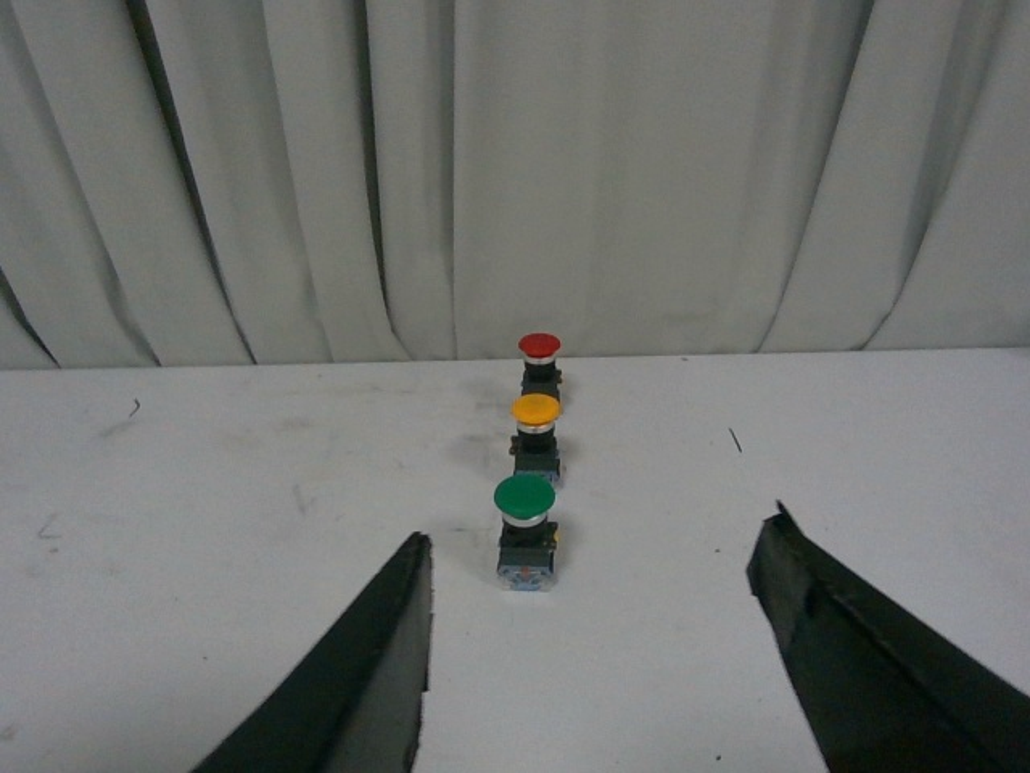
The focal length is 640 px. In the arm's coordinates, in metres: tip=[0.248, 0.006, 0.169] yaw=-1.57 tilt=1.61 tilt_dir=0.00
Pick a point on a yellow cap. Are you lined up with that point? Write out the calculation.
Yellow cap: pixel (535, 409)
Going straight down, the gripper lands: below the image
Error right in the image ≈ 0.001 m
Error up in the image ≈ 0.343 m
Image right, in the arm's axes = (cos(yaw), sin(yaw)) = (cos(-1.57), sin(-1.57)) = (0.001, -1.000)
Image up, in the arm's axes = (-sin(yaw), cos(yaw)) = (1.000, 0.001)
Move = error right × image right + error up × image up = 0.001 × (0.001, -1.000) + 0.343 × (1.000, 0.001) = (0.343, -0.001) m
Goal = tip + move = (0.248, 0.006) + (0.343, -0.001) = (0.591, 0.005) m
Length of the move = √(0.343² + (-0.001)²) = 0.343 m
Lined up (within 0.02 m)? 0.343 ≥ 0.02, so no
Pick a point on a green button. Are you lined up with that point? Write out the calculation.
Green button: pixel (523, 498)
Going straight down, the gripper lands: below the image
Error right in the image ≈ -0.009 m
Error up in the image ≈ 0.242 m
Image right, in the arm's axes = (cos(yaw), sin(yaw)) = (cos(-1.57), sin(-1.57)) = (0.001, -1.000)
Image up, in the arm's axes = (-sin(yaw), cos(yaw)) = (1.000, 0.001)
Move = error right × image right + error up × image up = -0.009 × (0.001, -1.000) + 0.242 × (1.000, 0.001) = (0.242, 0.009) m
Goal = tip + move = (0.248, 0.006) + (0.242, 0.009) = (0.490, 0.015) m
Length of the move = √(0.242² + 0.009²) = 0.242 m
Lined up (within 0.02 m)? 0.242 ≥ 0.02, so no
